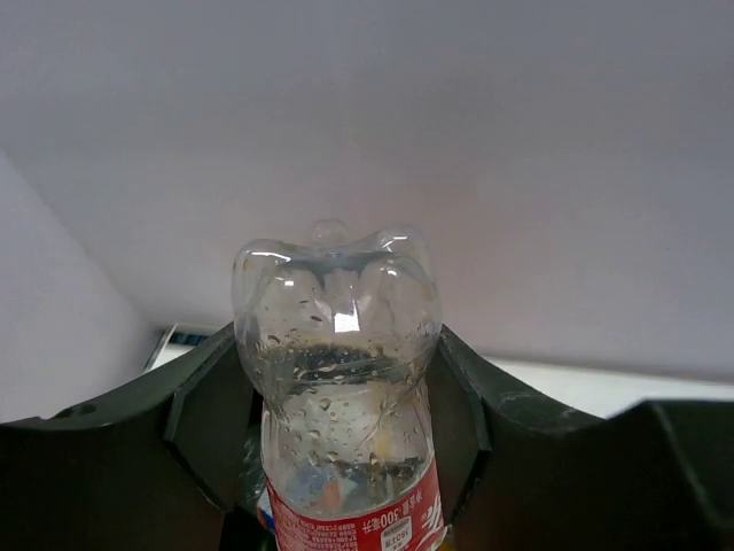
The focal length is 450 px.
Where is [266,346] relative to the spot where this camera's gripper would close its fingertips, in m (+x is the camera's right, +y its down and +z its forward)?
(-0.022, 0.003, -0.014)

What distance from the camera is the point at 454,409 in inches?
3.75

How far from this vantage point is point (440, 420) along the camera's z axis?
0.368ft

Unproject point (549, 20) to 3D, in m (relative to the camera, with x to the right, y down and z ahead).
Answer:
(0.123, -0.167, 0.287)

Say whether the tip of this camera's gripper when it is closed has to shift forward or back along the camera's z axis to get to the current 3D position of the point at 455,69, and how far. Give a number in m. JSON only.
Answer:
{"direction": "forward", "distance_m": 0.173}

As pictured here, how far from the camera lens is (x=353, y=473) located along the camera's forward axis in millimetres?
136

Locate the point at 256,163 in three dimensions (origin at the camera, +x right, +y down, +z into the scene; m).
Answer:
(-0.097, -0.111, 0.428)

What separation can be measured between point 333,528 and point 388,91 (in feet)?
1.007

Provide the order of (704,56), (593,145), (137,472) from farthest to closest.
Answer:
(593,145) → (704,56) → (137,472)

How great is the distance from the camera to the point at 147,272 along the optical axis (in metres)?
0.611

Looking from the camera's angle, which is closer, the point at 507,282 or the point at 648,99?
the point at 648,99

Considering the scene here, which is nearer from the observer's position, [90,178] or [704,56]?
[704,56]

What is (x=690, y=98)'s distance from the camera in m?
0.304

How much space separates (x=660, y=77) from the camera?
299mm

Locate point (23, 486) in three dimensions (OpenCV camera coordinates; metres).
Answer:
(-0.038, 0.023, 0.050)

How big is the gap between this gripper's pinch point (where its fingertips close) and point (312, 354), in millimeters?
18

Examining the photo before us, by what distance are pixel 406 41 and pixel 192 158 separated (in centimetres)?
23.8

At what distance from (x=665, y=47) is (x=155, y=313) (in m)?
0.689

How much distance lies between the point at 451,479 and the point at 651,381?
0.571 m

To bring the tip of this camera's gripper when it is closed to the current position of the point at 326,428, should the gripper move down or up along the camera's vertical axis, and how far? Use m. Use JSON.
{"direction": "down", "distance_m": 0.029}

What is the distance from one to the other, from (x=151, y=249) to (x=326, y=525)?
0.515 meters

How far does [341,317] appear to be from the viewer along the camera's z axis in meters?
0.134

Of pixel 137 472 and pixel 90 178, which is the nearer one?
pixel 137 472

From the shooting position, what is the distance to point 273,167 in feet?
1.398

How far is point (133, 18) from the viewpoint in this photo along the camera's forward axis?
34.3 cm

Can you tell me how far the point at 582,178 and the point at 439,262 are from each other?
16.2cm

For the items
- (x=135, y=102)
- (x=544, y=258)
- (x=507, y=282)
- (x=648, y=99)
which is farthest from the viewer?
(x=507, y=282)
